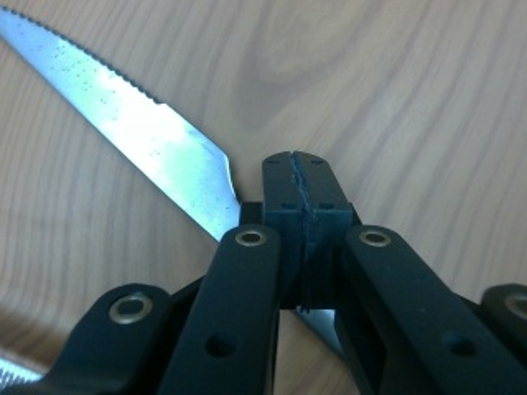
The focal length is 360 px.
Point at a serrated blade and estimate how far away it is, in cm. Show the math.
Location: (178, 158)
Edge pixels: (92, 123), (130, 82)
Apparent span = √((130 − 92)² + (123 − 82)²) = 56 px
True span ≈ 1.8 cm
Distance from the camera = focal length × true span / apparent span = 360 × 1.8 / 56 = 11.6 cm
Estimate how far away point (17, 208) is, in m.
0.111
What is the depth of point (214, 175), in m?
0.109
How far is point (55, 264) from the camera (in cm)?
11.0
